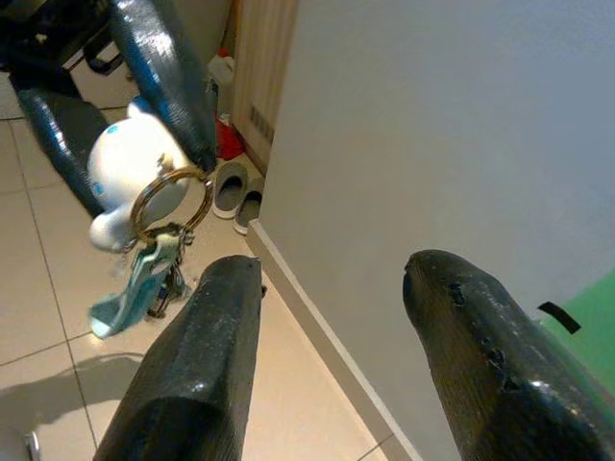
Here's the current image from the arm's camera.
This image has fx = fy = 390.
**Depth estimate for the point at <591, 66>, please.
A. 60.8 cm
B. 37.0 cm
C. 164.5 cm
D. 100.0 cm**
B

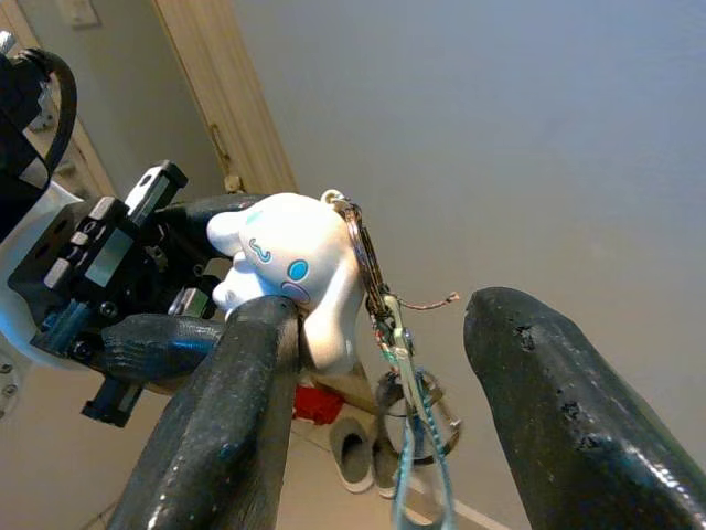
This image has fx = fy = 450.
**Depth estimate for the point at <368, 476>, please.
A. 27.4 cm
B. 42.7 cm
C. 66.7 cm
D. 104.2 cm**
D

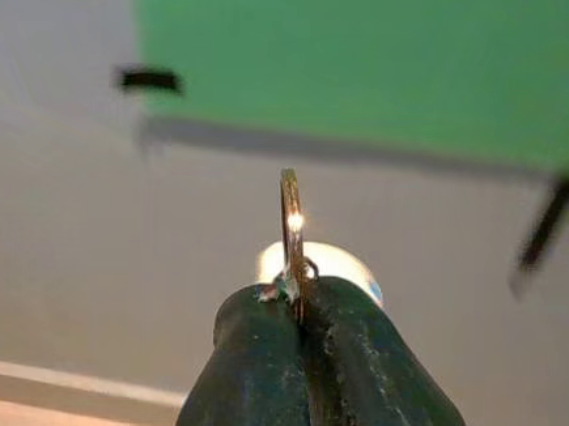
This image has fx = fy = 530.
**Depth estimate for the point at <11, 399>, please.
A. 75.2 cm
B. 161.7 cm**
A

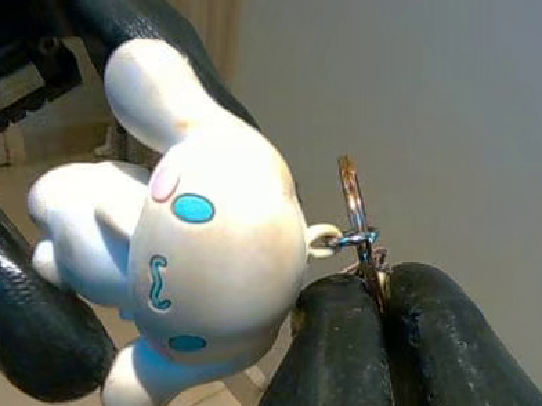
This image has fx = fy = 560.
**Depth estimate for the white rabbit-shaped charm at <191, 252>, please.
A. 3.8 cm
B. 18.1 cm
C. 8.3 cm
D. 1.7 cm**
C

